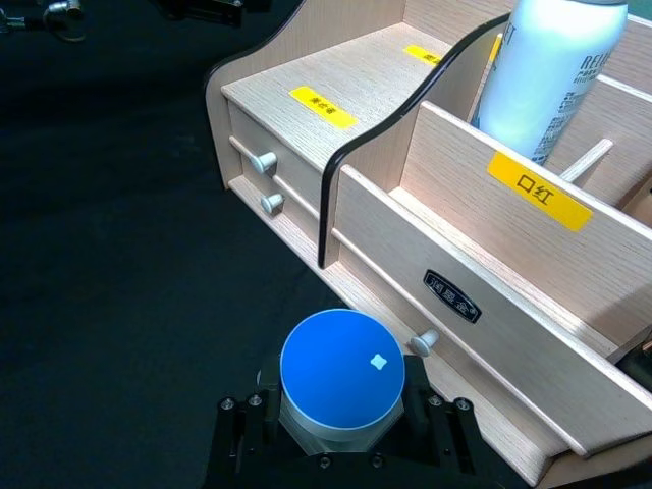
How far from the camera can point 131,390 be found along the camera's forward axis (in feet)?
0.706

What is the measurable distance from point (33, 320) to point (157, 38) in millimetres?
360

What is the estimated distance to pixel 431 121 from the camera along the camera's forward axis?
0.211 metres

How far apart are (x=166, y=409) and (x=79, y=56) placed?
403mm

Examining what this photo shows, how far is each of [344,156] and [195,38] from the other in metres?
0.371

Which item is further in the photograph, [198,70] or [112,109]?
[198,70]

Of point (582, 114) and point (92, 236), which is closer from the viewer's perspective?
point (582, 114)

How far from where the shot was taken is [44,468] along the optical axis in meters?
0.193

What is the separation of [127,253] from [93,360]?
7.5 cm

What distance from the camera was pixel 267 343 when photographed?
0.769 ft

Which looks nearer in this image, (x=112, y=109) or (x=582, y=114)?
(x=582, y=114)

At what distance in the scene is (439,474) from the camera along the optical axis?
0.099 metres

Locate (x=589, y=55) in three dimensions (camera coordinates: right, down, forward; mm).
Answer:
(106, -75, 158)

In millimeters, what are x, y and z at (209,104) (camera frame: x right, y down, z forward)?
(-72, -89, 253)

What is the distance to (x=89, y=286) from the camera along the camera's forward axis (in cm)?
25.3

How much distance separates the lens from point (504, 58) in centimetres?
17.7

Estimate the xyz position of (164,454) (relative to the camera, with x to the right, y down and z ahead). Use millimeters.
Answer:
(-79, 104, 197)

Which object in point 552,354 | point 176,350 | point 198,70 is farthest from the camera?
point 198,70

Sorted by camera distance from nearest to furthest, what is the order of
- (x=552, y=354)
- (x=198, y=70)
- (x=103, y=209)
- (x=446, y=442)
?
(x=446, y=442) → (x=552, y=354) → (x=103, y=209) → (x=198, y=70)

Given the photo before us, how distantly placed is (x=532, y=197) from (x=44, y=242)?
30.3cm

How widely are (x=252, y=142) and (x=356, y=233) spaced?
0.318ft

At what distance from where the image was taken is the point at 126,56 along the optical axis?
43.0cm

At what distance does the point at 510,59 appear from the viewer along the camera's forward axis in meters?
0.174
